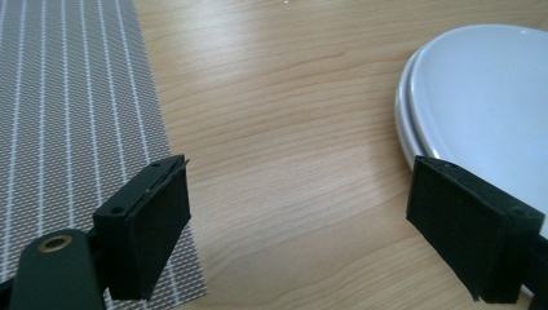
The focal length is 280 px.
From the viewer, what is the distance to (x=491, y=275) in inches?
2.56

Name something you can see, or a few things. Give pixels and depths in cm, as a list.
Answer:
- striped placemat [71, 129]: 15.4 cm
- plates [478, 102]: 18.3 cm

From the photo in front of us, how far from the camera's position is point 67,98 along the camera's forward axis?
0.541 feet

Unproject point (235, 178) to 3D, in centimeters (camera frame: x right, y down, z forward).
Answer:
(-2.0, 1.3, 15.1)

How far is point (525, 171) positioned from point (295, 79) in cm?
15.0

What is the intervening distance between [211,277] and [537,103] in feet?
0.77

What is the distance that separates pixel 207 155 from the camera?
0.512 feet

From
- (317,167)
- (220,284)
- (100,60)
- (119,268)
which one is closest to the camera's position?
(119,268)

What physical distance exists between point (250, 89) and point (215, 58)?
0.04 meters

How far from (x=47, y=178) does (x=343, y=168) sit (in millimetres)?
155

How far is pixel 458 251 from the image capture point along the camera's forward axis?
7.5 cm

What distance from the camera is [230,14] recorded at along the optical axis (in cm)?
22.8

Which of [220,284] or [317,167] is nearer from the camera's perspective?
[220,284]

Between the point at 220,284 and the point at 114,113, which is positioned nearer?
the point at 220,284

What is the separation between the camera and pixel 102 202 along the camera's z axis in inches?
5.30

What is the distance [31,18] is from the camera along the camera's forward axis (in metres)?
0.20

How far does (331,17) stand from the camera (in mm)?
244

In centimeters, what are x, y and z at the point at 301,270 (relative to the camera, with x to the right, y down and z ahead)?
(1.3, 5.4, 12.9)
